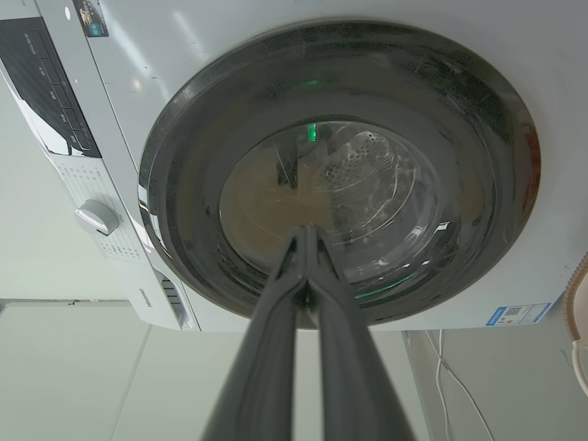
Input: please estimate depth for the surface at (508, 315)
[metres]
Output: Roughly 0.595 metres
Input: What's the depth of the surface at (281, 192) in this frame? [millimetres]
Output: Roughly 448 millimetres
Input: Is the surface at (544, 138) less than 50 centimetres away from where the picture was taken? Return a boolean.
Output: True
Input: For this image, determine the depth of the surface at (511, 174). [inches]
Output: Roughly 13.4 inches
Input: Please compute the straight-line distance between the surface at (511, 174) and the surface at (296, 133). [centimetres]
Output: Roughly 25.5 centimetres
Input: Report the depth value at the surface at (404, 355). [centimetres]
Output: Roughly 144.4 centimetres
